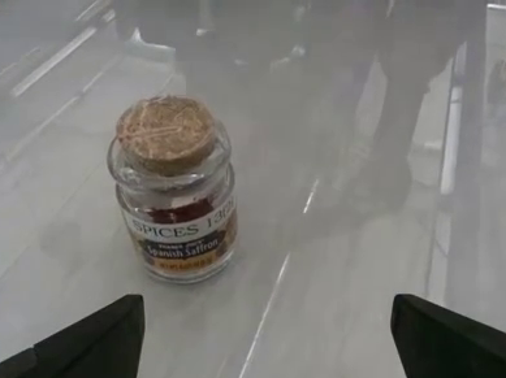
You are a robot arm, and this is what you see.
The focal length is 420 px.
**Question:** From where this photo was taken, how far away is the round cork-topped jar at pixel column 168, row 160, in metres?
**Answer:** 0.118 m

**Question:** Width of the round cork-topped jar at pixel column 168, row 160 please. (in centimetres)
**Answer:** 3.7 cm

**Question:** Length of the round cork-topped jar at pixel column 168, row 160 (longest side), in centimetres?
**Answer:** 6.6 cm

